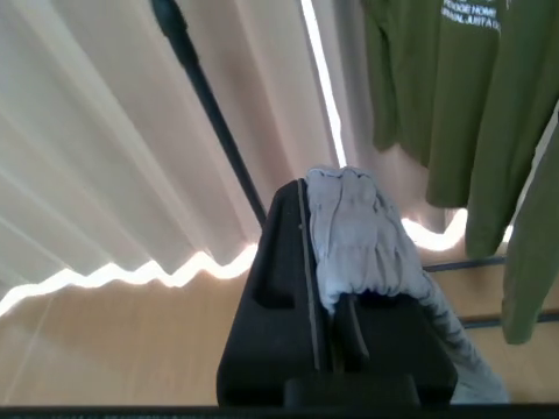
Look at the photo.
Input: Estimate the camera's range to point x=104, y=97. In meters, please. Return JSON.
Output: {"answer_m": 0.738}
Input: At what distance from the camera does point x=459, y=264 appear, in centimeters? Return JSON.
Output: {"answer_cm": 99.2}
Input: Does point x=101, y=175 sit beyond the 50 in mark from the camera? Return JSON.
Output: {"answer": false}
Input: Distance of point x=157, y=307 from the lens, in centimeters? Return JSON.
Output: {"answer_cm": 121.1}
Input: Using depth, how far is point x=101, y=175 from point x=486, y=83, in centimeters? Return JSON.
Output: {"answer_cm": 83.1}
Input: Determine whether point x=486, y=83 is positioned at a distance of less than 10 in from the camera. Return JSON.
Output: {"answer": false}
